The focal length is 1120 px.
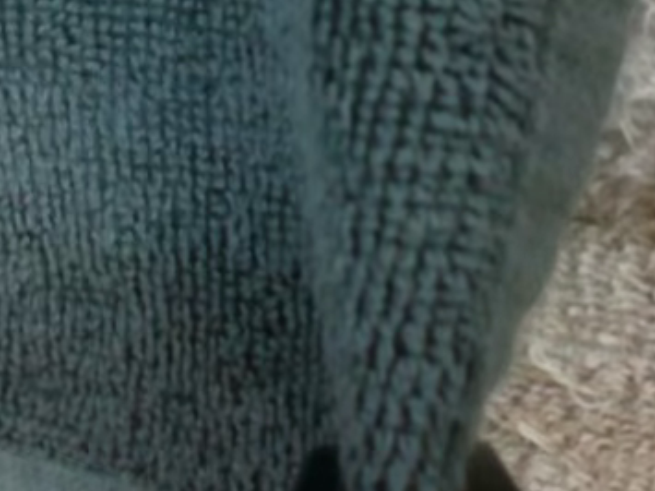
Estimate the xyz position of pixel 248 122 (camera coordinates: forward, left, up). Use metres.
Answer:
(0.132, 0.009, 0.015)

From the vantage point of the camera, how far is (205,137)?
135mm

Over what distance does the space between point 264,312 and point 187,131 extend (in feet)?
0.08

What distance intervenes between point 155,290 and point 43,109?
0.086 feet

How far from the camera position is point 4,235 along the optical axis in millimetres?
144

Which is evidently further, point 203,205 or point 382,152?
point 203,205

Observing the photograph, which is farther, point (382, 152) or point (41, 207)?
point (41, 207)

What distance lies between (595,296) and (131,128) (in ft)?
0.20

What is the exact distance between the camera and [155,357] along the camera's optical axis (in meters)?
0.15

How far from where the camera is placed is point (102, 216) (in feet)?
0.46

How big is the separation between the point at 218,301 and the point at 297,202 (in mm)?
18

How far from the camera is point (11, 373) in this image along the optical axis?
0.15 meters

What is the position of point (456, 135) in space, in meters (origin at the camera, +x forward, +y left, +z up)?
(0.107, -0.012, 0.011)

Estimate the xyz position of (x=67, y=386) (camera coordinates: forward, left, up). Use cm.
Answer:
(15.0, 3.4, -1.9)

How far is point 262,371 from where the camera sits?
0.14 metres

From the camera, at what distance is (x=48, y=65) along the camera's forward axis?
0.14 m

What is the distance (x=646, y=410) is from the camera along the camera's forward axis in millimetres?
139

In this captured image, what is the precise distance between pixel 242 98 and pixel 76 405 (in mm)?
49

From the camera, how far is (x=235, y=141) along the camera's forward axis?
134mm

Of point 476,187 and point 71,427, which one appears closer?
point 476,187
